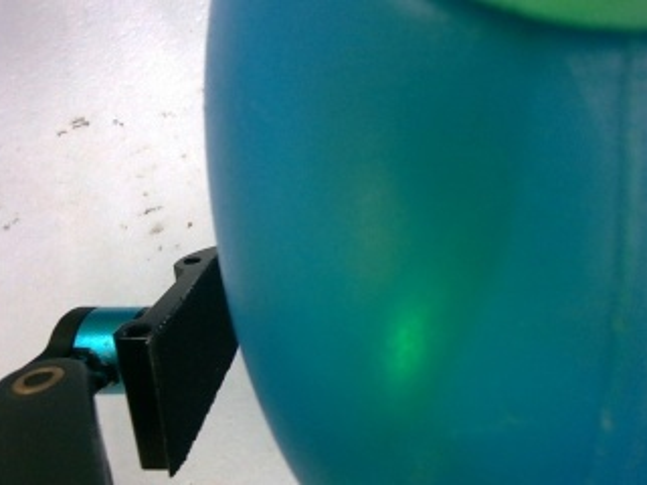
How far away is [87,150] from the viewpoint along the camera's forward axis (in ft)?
0.732

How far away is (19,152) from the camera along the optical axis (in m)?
0.225

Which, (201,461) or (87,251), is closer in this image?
(201,461)

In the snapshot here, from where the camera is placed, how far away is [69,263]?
0.665ft

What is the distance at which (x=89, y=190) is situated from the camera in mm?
215

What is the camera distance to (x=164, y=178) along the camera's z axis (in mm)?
216

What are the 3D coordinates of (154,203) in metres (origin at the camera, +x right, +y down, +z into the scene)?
(-0.079, -0.019, 0.212)

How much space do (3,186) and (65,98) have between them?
5.5 cm

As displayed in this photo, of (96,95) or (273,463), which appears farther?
(96,95)

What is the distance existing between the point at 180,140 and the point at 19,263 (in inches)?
3.56

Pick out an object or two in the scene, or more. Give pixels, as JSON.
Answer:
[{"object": "bottle", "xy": [490, 251]}]

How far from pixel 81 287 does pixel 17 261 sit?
0.111 feet

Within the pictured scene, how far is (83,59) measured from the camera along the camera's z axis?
244 mm

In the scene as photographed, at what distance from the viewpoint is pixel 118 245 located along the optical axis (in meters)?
0.205

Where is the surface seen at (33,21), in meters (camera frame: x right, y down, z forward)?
(-0.161, -0.123, 0.255)

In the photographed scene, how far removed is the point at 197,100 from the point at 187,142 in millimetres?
26

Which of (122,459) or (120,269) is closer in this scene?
(122,459)

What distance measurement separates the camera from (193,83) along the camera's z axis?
0.772 feet
